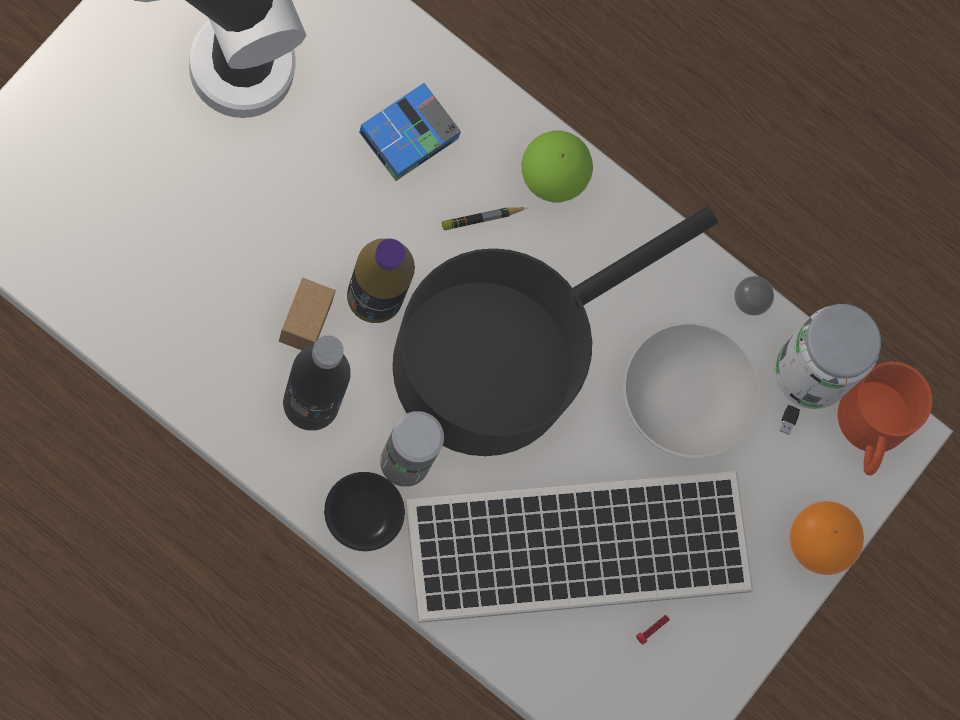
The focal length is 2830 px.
Q1. Would you say the jar seen at (828, 356) sits under 700 centimeters away from the camera? (yes/no)
A1. Yes.

Q2. I'd like the distance from the camera to the plug seen at (789, 419).
A2. 305 centimeters.

Q3. Range to the bottle seen at (317, 384)?
A3. 283 centimeters.

Q4. Estimate how far the keyboard seen at (577, 546) lies from the bottle seen at (317, 384) in the physical scene.
A4. 35 centimeters.

Q5. How far are the jar seen at (828, 356) and the plug seen at (789, 419) from each other?
A5. 14 centimeters.

